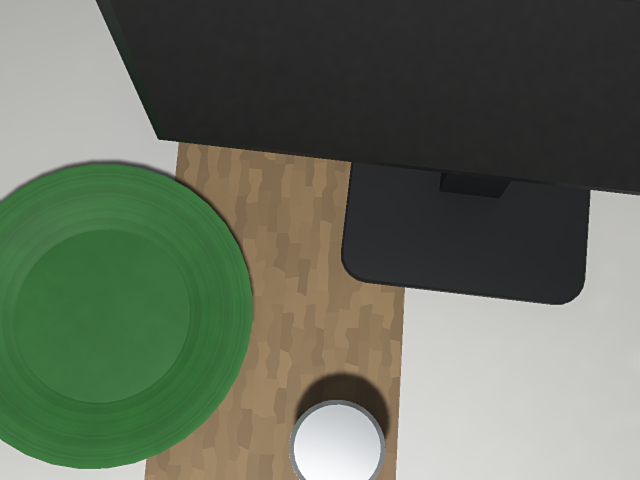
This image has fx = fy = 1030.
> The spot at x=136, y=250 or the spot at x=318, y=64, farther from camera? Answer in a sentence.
Of the spot at x=136, y=250 and the spot at x=318, y=64, the camera is farther from the spot at x=136, y=250.
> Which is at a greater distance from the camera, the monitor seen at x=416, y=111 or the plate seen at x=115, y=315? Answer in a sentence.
For the monitor seen at x=416, y=111 versus the plate seen at x=115, y=315, the deeper object is the plate.
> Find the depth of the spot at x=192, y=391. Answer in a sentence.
In this image, the depth of the spot at x=192, y=391 is roughly 88.7 cm.
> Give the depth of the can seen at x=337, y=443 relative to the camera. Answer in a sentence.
The camera sees the can seen at x=337, y=443 at a depth of 78.4 cm.
